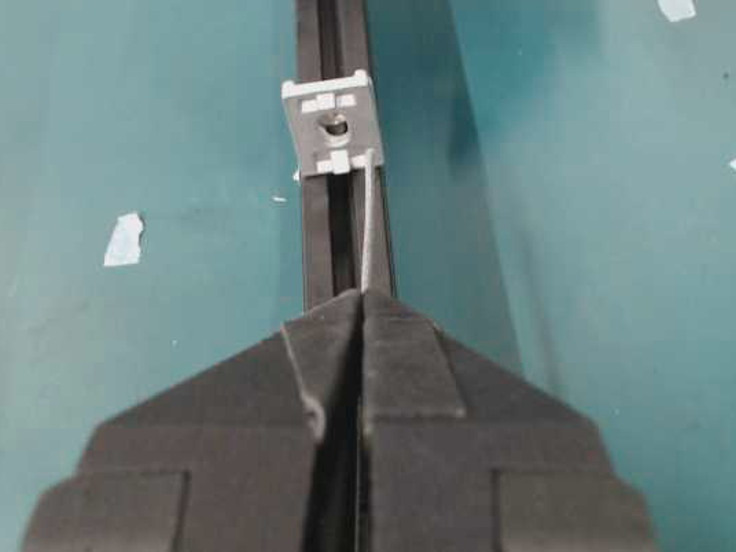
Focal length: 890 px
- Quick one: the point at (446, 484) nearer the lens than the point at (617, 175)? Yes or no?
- Yes
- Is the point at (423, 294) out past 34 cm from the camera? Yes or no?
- No
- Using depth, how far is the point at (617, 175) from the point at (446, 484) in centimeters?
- 19.2 cm
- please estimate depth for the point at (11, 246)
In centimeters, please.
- I'd say 26.4 cm.
